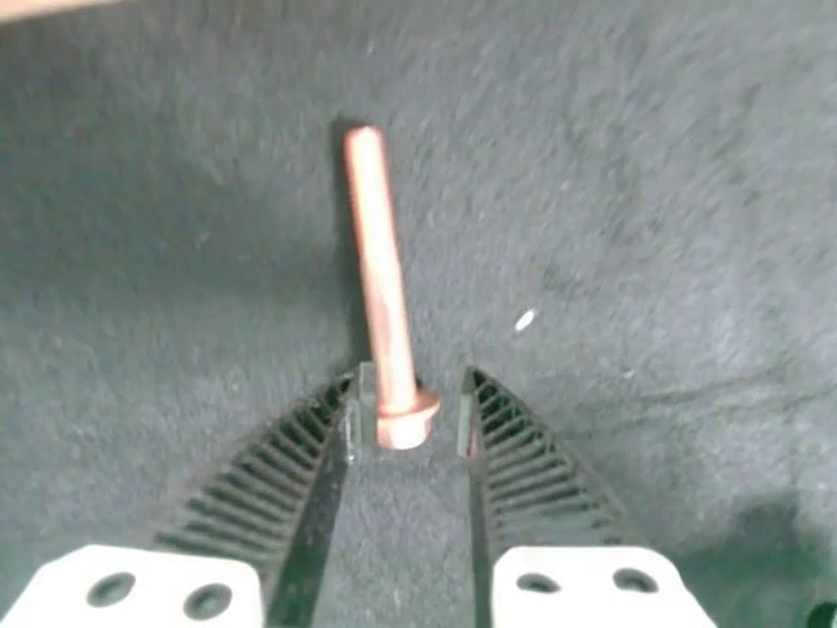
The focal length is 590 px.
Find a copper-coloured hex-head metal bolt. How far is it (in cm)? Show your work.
Position in the image: (408, 406)
Endpoints: (375, 128), (411, 448)
Size in pixels = √((411 - 375)² + (448 - 128)²) = 322 px
Physical size ≈ 7.3 cm
Distance = focal length × physical size / size in pixels = 590 × 7.3 / 322 = 13.4 cm
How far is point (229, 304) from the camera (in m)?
0.147
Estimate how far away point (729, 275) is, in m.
0.145
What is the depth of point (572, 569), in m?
0.078
